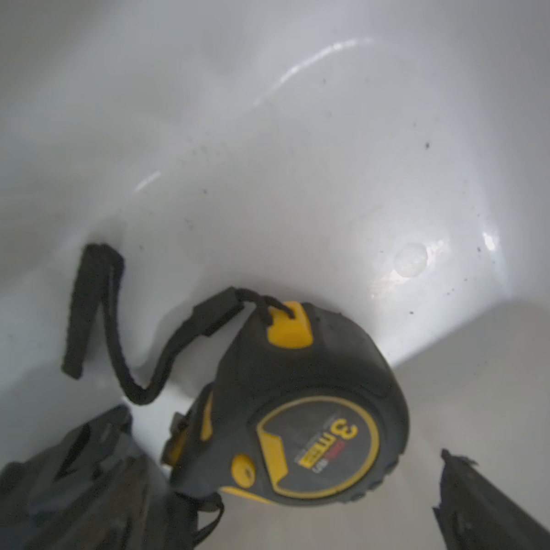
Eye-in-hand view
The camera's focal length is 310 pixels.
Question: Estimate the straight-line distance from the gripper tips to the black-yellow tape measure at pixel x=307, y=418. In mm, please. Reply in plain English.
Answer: Estimated at 23mm.

